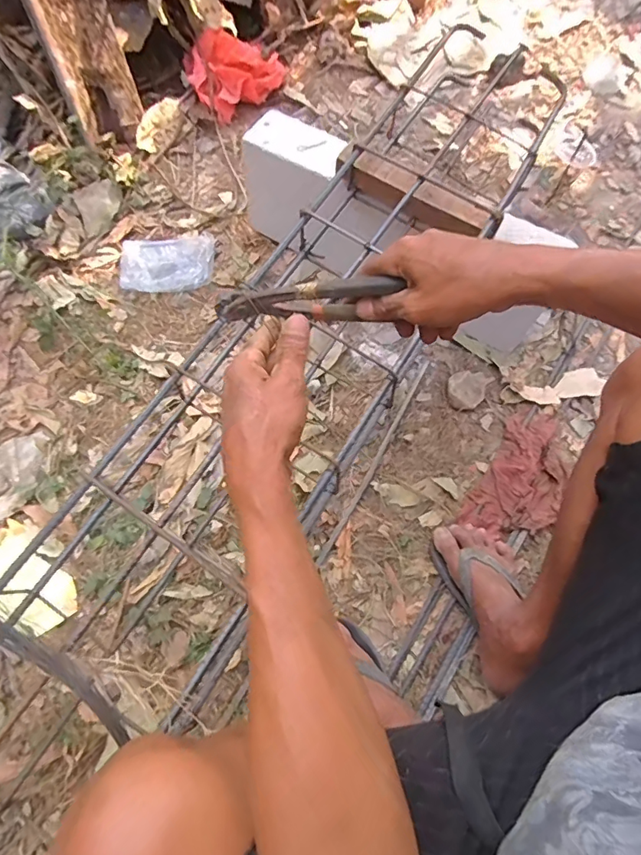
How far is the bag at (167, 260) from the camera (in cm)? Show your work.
Edge pixels: (119, 268), (214, 262)
Physical size ~ 19.4 cm
Size in the image = sqrt((214 - 119)**2 + (268 - 262)**2) = 95 px
Focal length ~ 470 px
Distance from the camera = focal length * physical size / size in the image = 470 * 19.4 / 95 = 96.0 cm
